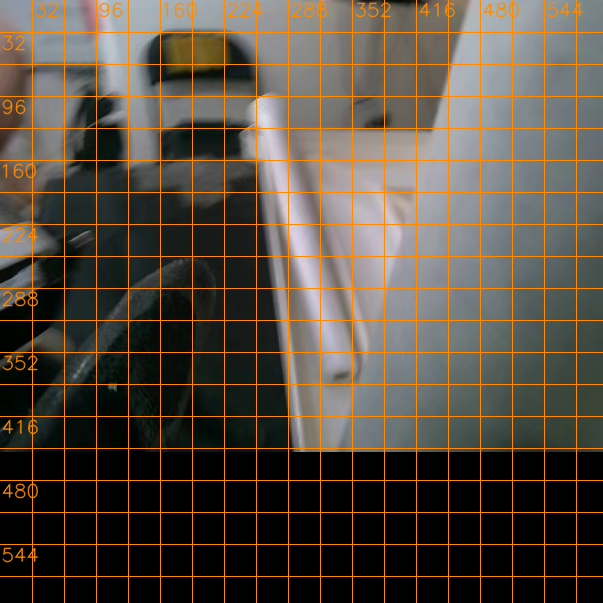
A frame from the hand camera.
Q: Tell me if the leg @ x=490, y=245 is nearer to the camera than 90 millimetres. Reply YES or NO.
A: YES
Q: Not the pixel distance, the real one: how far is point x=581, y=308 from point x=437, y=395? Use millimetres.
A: 34 millimetres or so.
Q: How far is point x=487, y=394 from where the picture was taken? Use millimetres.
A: Roughly 71 millimetres.
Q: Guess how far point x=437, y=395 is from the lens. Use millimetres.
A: That's 80 millimetres.
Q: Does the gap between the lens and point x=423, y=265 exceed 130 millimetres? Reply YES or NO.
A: NO
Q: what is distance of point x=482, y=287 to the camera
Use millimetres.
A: The camera is 69 millimetres from point x=482, y=287.
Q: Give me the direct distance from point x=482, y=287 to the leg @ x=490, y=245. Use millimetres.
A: About 8 millimetres, straight-line.
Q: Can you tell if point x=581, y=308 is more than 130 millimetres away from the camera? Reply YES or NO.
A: NO
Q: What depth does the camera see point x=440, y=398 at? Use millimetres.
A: It's roughly 79 millimetres from the lens.
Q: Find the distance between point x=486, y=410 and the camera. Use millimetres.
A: 73 millimetres.
